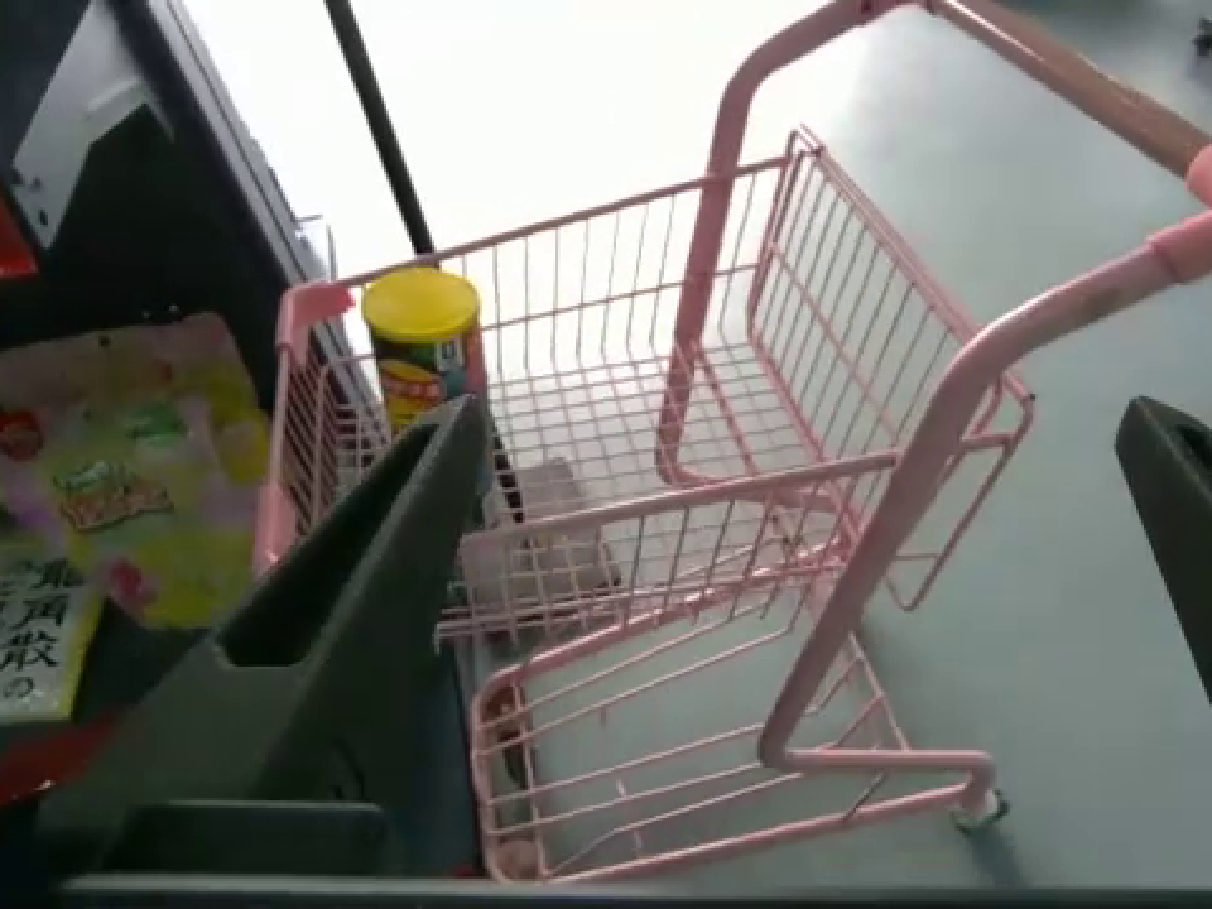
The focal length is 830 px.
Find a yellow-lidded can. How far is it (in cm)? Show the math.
Location: (422, 304)
Edges: (375, 356), (478, 331)
Span in pixels = sqrt((478 - 375)^2 + (356 - 331)^2) = 106 px
True span: about 6.2 cm
Depth = focal length * true span / span in pixels = 830 * 6.2 / 106 = 48.5 cm
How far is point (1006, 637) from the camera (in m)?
1.353
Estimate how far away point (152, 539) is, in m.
0.645
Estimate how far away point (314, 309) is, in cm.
66.6
